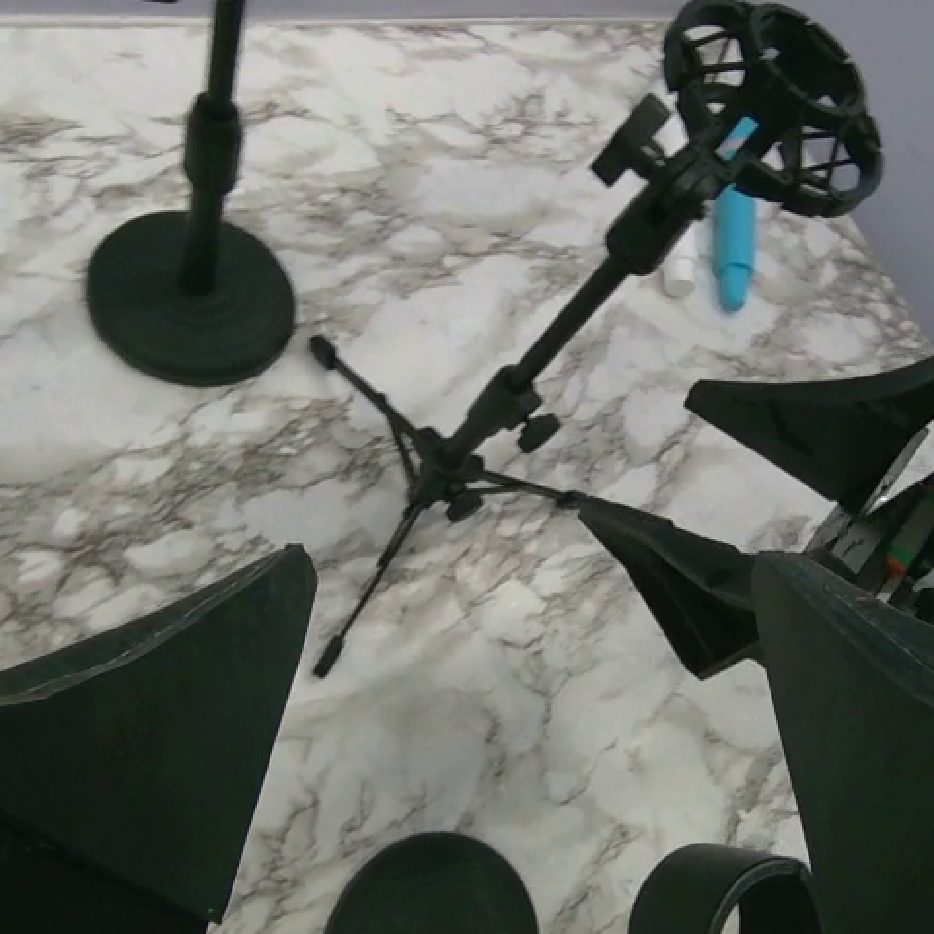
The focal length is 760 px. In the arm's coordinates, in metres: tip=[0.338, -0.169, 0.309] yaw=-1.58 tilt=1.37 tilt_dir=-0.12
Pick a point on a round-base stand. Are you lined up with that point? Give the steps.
Round-base stand: pixel (216, 339)
Where the gripper would land, going straight down: (291, 746)
Offset right in the picture ≈ -0.076 m
Offset up in the picture ≈ 0.207 m
Picture right, in the arm's axes = (cos(yaw), sin(yaw)) = (cos(-1.58), sin(-1.58)) = (-0.009, -1.000)
Picture up, in the arm's axes = (-sin(yaw), cos(yaw)) = (1.000, -0.009)
Move = offset right × picture right + offset up × picture up = -0.076 × (-0.009, -1.000) + 0.207 × (1.000, -0.009) = (0.208, 0.074) m
Goal = tip + move = (0.338, -0.169) + (0.208, 0.074) = (0.546, -0.095) m
Length of the move = √(0.208² + 0.074²) = 0.221 m
Lined up (within 0.02 m)? 0.221 ≥ 0.02, so no
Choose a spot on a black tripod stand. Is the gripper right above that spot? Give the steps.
Black tripod stand: pixel (804, 96)
Where the gripper would land, going straight down: (291, 746)
Offset right in the picture ≈ 0.088 m
Offset up in the picture ≈ 0.176 m
Picture right, in the arm's axes = (cos(yaw), sin(yaw)) = (cos(-1.58), sin(-1.58)) = (-0.009, -1.000)
Picture up, in the arm's axes = (-sin(yaw), cos(yaw)) = (1.000, -0.009)
Move = offset right × picture right + offset up × picture up = 0.088 × (-0.009, -1.000) + 0.176 × (1.000, -0.009) = (0.175, -0.090) m
Goal = tip + move = (0.338, -0.169) + (0.175, -0.090) = (0.513, -0.259) m
Length of the move = √(0.175² + (-0.090)²) = 0.197 m
Lined up (within 0.02 m)? 0.197 ≥ 0.02, so no
